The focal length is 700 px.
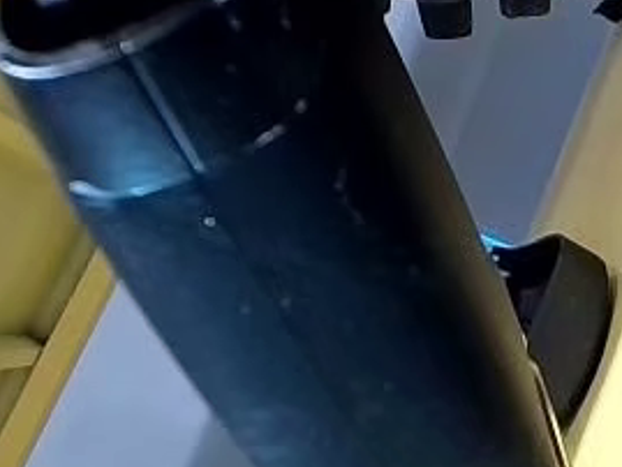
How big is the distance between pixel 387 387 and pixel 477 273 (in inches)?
0.54

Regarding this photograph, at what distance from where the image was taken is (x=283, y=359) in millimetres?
64

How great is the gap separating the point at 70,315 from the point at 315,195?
1.529 feet

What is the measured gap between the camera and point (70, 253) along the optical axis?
49.1 cm

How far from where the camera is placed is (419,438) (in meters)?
0.068

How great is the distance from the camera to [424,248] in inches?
2.41

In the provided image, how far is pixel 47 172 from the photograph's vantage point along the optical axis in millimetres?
404

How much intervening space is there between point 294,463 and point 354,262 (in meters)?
0.024

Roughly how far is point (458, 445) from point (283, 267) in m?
0.027

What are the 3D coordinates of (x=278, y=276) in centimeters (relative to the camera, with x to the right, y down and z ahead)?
(-0.2, 0.3, 5.9)

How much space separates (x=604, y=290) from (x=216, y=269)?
0.289 metres

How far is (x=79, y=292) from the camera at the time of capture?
49.5cm

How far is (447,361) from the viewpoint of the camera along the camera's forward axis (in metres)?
0.065

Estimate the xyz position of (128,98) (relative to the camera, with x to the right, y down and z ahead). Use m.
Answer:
(-0.013, -0.010, 0.053)

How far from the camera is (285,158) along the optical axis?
0.181 ft

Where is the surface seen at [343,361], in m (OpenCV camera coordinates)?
(0.003, 0.011, 0.064)

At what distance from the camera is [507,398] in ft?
0.231

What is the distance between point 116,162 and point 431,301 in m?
0.028
